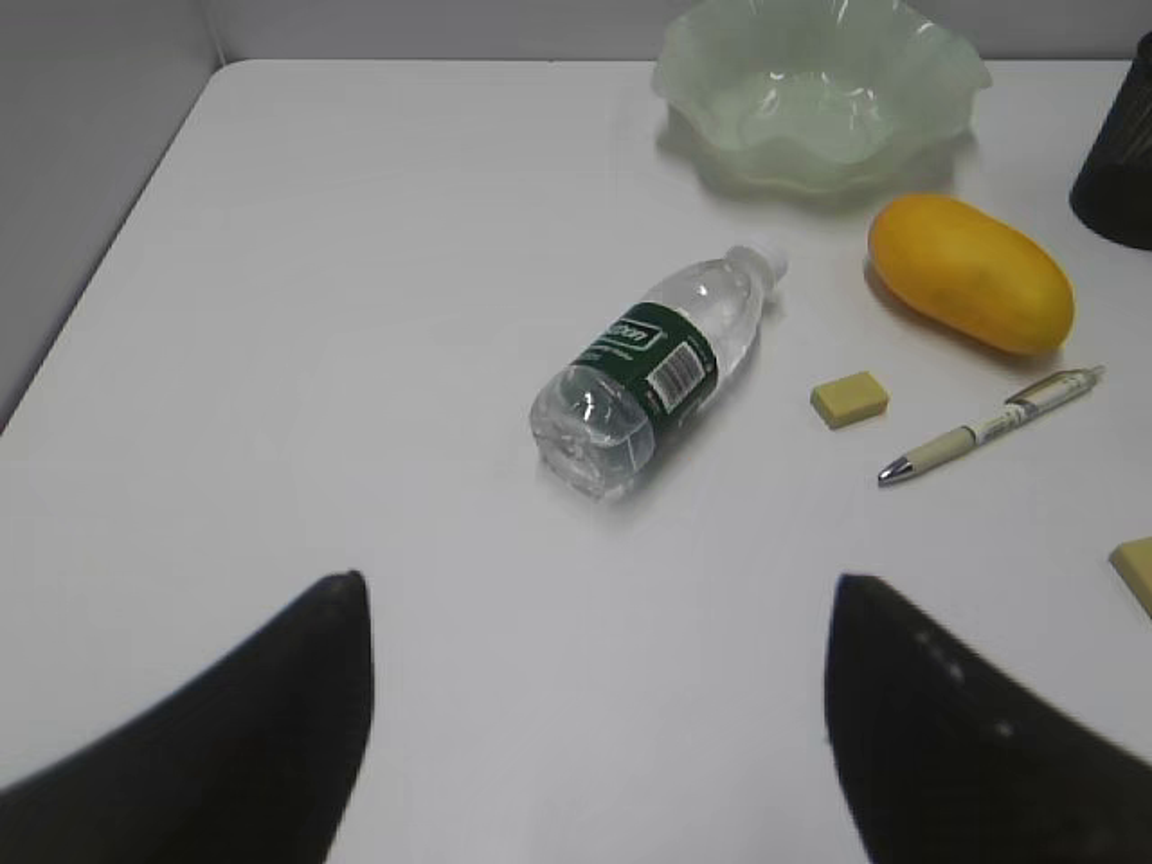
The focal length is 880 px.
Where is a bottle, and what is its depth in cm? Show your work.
Location: (650, 369)
Opposite edges: (615, 323), (706, 405)
Size in pixels = √((706 - 615)² + (405 - 323)²) = 122 px
Physical size ≈ 5.9 cm
Depth = focal length · physical size / size in pixels = 880 · 5.9 / 122 = 42.6 cm
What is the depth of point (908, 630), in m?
0.099
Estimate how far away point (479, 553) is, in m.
0.402
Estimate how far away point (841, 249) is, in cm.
54.0
